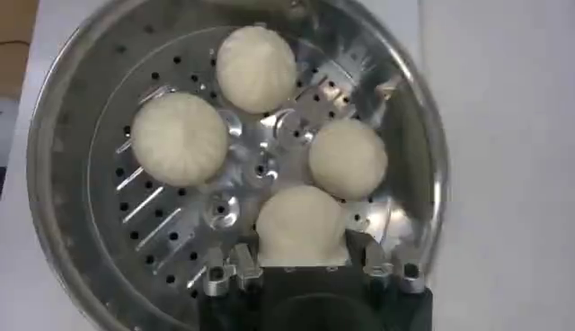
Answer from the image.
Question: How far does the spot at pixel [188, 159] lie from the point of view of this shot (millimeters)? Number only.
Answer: 216

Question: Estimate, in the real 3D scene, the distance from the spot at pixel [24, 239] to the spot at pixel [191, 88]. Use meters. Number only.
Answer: 0.278

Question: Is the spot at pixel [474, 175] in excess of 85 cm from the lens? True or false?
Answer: false

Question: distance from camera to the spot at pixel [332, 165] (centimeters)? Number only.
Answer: 26.4

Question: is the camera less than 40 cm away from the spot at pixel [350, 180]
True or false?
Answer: true

